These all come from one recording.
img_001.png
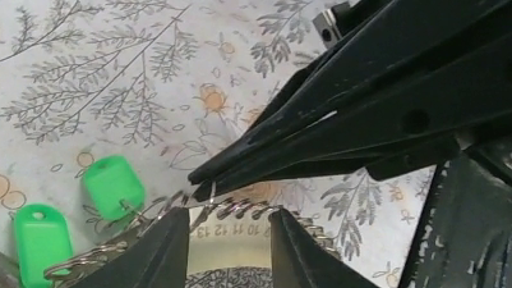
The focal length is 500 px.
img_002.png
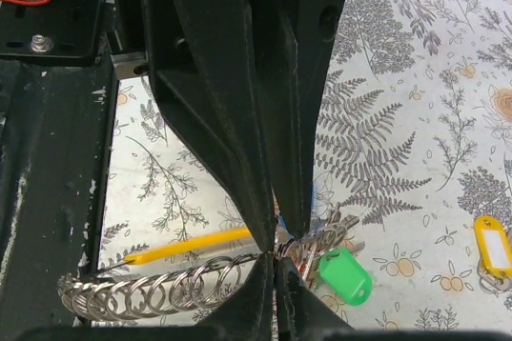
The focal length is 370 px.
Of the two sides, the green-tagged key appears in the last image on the right.
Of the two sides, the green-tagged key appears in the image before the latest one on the left.
